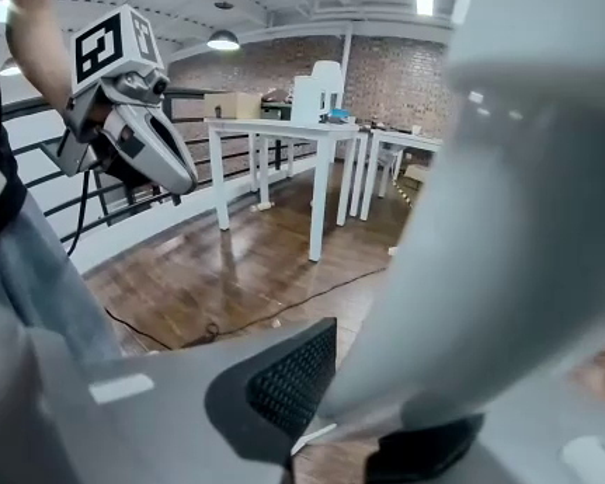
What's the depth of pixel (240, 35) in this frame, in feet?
About 11.2 feet.
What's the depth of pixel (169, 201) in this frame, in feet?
About 5.9 feet.
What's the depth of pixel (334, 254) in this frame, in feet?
About 4.4 feet.
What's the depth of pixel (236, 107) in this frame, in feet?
About 3.3 feet.
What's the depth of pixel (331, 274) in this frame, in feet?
About 3.9 feet.
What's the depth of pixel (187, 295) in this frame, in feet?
About 3.4 feet.
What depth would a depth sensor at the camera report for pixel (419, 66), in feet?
About 7.8 feet.
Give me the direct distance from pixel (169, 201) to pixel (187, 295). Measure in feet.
About 3.7 feet.
